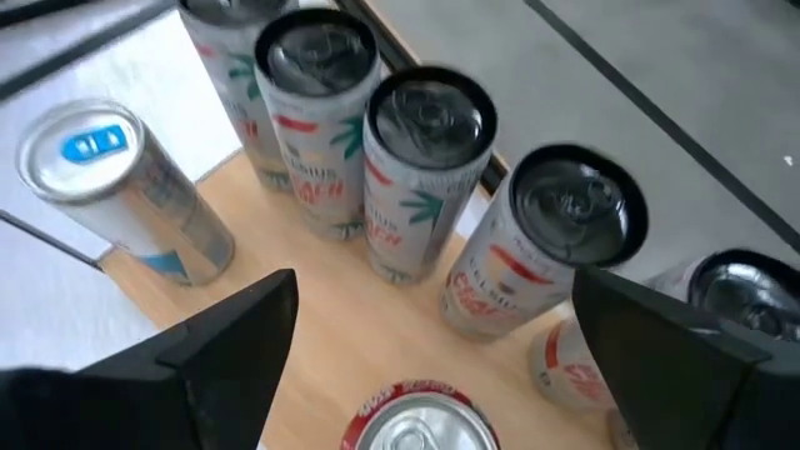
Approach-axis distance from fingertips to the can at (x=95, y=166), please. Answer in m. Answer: 0.074
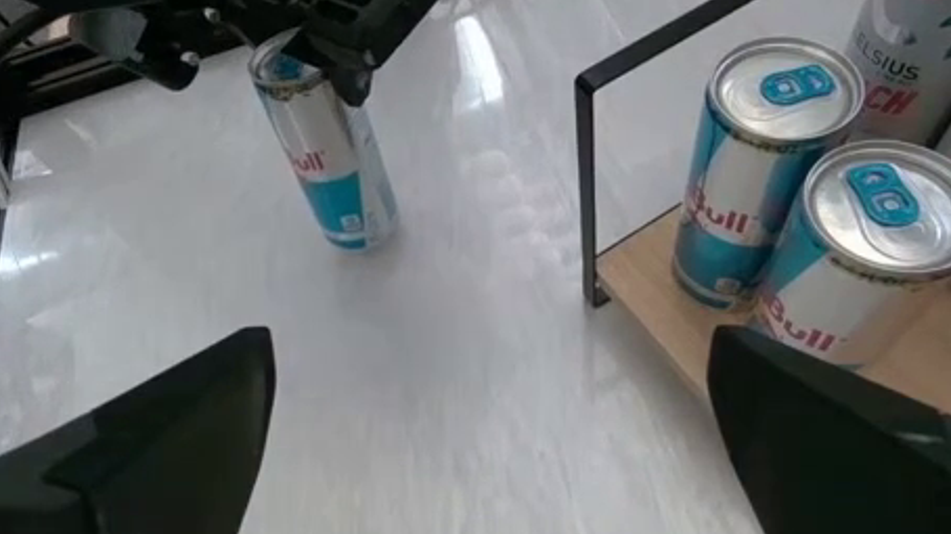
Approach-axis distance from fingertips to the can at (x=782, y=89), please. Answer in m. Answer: 0.156
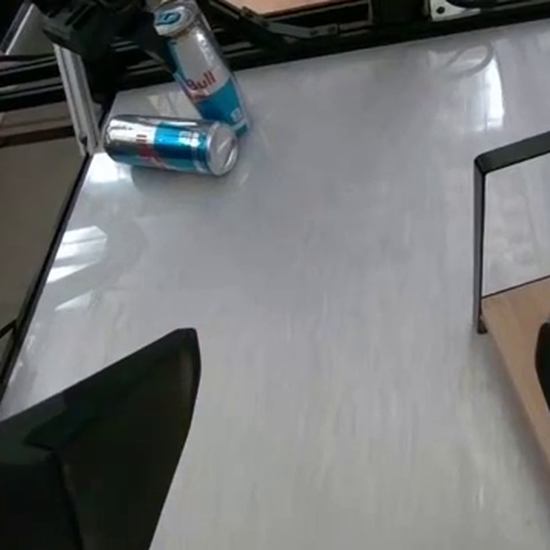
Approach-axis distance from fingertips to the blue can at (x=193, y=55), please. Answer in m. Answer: 0.381
